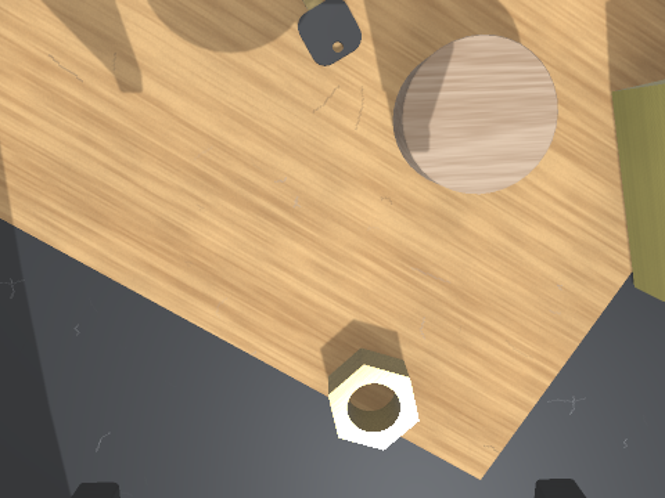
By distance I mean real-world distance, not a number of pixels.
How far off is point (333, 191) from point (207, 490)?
141 mm

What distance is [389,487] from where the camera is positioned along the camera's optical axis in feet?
0.783

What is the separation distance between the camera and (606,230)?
0.708 ft

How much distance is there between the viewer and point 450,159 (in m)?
0.182

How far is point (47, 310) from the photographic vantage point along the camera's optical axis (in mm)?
220

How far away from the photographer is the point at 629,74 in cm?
20.4

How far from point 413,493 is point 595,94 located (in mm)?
179

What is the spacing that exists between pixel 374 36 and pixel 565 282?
0.122 meters

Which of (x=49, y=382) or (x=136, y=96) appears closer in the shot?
(x=136, y=96)

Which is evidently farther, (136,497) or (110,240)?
(136,497)

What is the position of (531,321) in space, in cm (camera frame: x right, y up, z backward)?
(8.1, -3.0, -22.3)

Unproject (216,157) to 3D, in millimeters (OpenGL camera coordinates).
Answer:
(-44, 35, -208)

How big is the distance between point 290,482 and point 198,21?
19.1cm

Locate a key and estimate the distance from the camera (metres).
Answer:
(329, 29), 0.197 metres

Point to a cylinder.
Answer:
(477, 114)

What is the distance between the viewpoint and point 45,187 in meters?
0.210

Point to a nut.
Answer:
(377, 421)

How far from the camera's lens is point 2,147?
207 millimetres

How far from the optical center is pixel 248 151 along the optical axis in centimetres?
20.8

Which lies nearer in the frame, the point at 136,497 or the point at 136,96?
the point at 136,96
